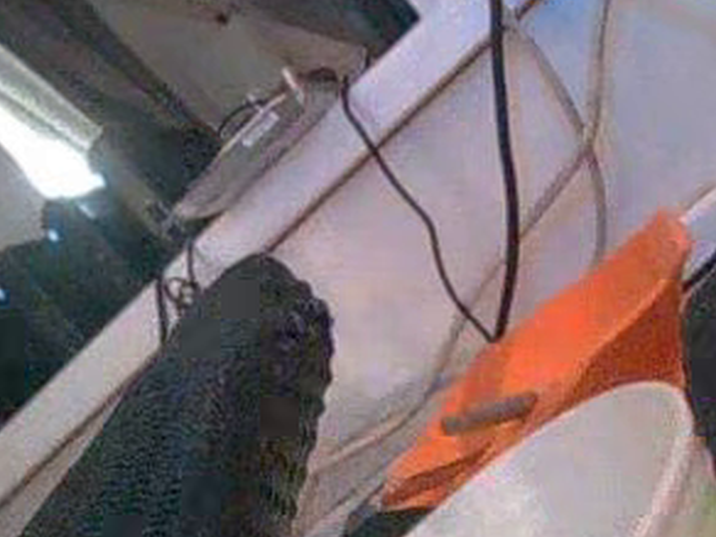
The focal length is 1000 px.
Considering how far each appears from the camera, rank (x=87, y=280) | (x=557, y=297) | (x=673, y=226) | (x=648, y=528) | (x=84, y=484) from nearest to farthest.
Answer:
(x=84, y=484), (x=648, y=528), (x=673, y=226), (x=557, y=297), (x=87, y=280)

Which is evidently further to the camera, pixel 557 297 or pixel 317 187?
pixel 317 187

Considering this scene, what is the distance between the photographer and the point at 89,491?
0.231ft

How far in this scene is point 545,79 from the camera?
0.585 meters

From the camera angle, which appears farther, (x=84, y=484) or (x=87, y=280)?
(x=87, y=280)

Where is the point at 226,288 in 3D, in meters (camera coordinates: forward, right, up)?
(0.097, -0.013, -0.002)

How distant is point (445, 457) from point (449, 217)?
25.0cm

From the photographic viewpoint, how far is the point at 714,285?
0.321 feet

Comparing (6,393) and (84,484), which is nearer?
(84,484)

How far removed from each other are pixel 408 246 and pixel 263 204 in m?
0.098

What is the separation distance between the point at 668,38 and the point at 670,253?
182 mm

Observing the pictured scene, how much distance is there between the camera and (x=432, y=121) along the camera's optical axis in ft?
2.013

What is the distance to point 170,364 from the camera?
0.273 feet

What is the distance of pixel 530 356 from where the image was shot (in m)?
0.525

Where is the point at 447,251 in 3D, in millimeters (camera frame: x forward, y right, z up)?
(624, 58, 11)

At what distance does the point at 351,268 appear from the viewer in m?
0.645

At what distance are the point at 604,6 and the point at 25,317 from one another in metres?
0.488

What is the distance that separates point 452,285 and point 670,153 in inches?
6.17

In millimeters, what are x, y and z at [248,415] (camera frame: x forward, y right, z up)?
(80, -9, -12)

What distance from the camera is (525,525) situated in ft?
0.934

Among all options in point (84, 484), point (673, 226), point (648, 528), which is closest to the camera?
point (84, 484)

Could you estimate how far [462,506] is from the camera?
0.304 meters

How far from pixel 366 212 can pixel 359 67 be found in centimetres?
11.1
